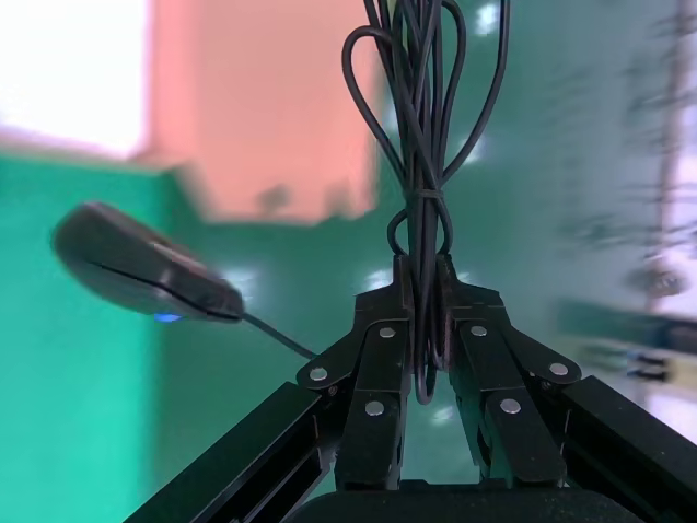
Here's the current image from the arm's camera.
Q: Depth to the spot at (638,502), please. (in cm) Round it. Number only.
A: 8
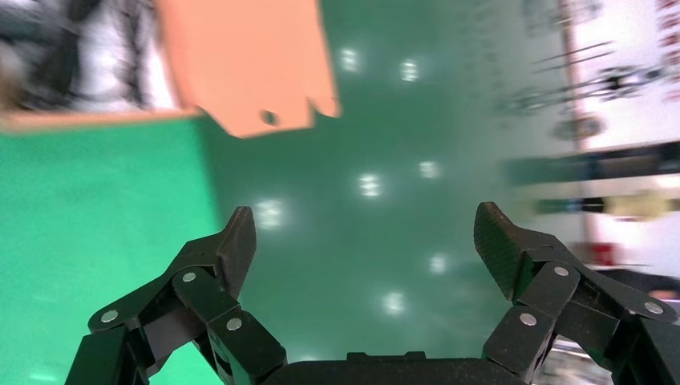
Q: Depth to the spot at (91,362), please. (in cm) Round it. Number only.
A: 7
